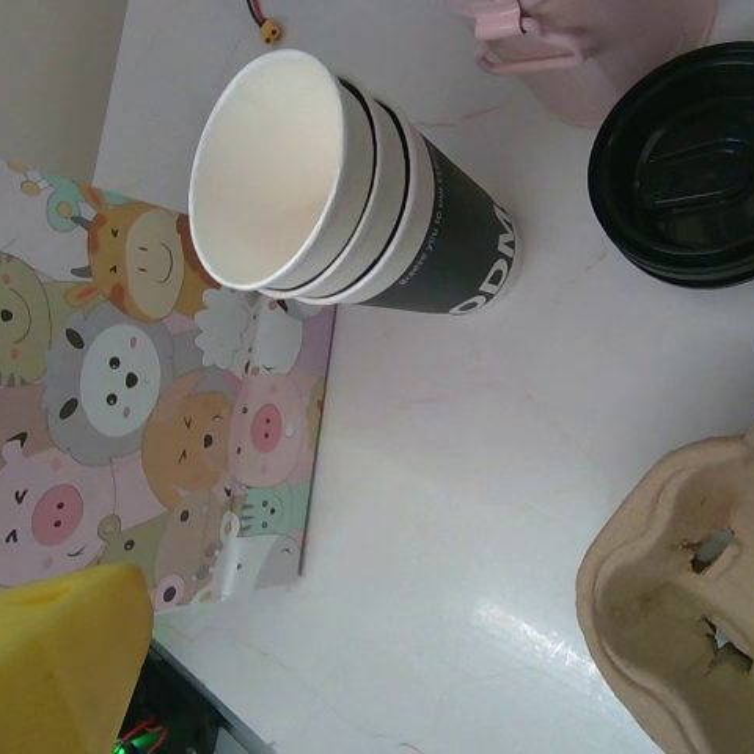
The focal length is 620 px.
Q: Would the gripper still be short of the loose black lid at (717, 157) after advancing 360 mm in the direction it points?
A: no
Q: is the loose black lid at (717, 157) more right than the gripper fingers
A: yes
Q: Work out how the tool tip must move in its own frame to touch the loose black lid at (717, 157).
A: right: 105 mm; up: 40 mm; forward: 190 mm
